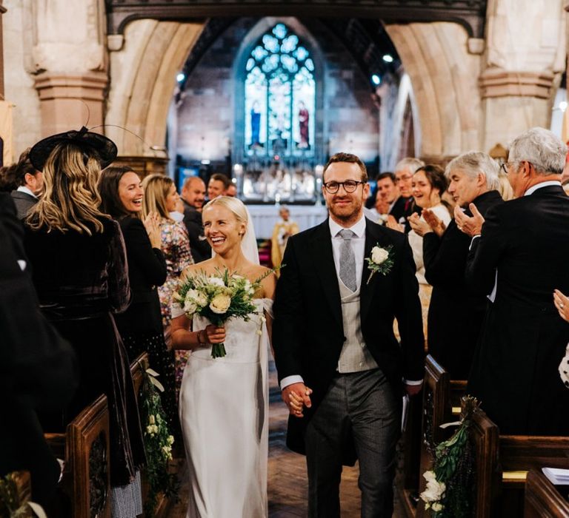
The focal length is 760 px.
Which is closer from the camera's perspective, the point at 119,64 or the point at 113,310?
the point at 113,310

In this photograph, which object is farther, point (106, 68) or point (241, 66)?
point (241, 66)

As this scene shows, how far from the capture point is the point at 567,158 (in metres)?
4.47

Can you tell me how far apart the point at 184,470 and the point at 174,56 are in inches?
234

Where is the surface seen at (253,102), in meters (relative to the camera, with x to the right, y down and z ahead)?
(-0.88, -4.39, 21.19)

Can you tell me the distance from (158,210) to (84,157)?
2.05 m

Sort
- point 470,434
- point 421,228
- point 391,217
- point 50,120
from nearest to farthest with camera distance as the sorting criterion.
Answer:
point 470,434 < point 421,228 < point 391,217 < point 50,120

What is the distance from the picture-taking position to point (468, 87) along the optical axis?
9219 millimetres

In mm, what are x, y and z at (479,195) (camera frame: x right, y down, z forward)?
(925, -300, 3582)

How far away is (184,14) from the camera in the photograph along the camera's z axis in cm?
889

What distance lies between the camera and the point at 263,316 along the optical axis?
334cm

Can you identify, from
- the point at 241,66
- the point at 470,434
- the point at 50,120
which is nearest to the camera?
the point at 470,434

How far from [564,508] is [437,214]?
2947 millimetres

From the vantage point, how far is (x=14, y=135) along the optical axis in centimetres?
850

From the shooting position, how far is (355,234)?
304cm

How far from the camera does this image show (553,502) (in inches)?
73.5

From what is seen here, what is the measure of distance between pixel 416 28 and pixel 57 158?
7317mm

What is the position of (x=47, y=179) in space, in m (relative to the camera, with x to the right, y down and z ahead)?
(-0.91, -0.31, 2.90)

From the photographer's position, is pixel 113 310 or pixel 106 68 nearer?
pixel 113 310

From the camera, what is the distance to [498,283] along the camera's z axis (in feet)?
9.63

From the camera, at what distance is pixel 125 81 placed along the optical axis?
894cm

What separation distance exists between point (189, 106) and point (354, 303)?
61.0ft

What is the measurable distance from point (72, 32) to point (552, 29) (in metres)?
5.44
